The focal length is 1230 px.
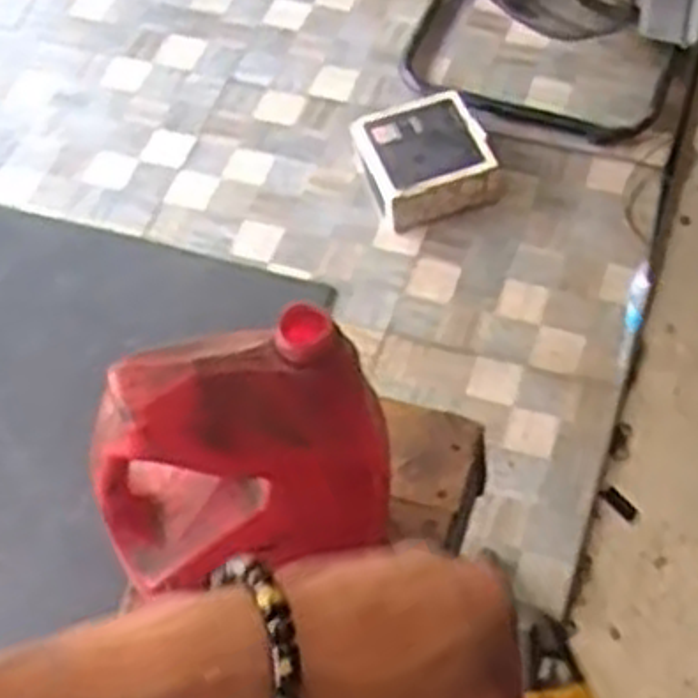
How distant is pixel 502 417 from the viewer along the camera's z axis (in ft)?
5.50

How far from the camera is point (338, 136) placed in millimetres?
1979

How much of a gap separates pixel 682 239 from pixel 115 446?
40.7 cm

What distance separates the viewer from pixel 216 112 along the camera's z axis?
205.8 centimetres

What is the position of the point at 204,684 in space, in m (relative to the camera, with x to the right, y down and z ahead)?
(-0.040, 0.093, 0.346)

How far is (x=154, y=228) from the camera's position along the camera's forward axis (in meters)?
1.93

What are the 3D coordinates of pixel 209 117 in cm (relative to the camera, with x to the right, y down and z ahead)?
(-22.9, -38.2, 205.1)

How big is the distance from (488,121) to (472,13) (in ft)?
0.88

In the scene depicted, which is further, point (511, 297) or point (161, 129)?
point (161, 129)

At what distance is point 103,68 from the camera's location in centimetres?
222.7

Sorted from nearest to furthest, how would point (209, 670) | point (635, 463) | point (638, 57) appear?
point (209, 670) → point (635, 463) → point (638, 57)

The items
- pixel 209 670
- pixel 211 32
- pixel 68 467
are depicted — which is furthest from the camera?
pixel 211 32

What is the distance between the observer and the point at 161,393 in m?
0.83

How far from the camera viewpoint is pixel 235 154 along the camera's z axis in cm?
200.6

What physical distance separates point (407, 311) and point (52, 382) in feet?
1.65

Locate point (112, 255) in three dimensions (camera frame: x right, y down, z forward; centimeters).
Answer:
(-35.1, -13.9, 185.9)

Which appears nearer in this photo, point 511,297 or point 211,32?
point 511,297

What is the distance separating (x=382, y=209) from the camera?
6.090 ft

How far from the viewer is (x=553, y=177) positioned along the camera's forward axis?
1891mm

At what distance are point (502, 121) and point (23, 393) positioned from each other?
845 millimetres

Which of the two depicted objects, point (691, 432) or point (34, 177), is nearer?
point (691, 432)

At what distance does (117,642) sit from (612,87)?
5.755 ft

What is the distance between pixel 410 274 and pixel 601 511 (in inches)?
49.53
